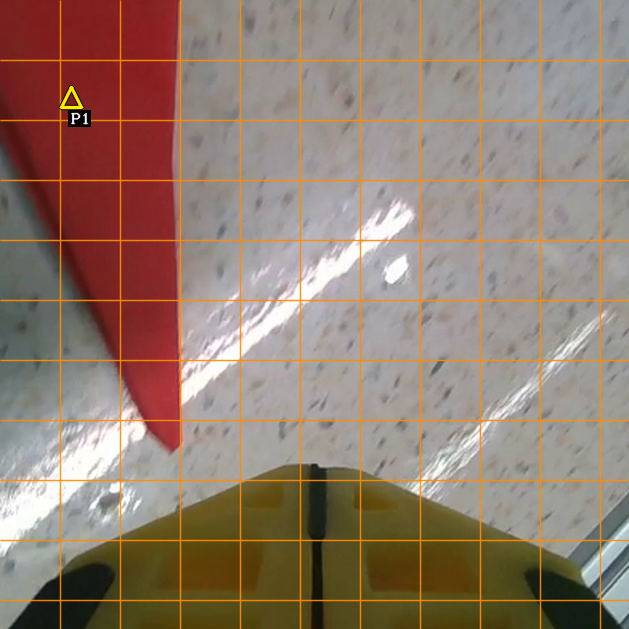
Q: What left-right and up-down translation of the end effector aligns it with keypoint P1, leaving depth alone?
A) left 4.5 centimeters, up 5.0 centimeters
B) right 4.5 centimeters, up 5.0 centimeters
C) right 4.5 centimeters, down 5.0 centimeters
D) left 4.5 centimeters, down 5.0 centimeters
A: A
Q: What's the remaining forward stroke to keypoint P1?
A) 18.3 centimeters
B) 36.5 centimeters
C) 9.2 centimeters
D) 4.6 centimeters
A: D
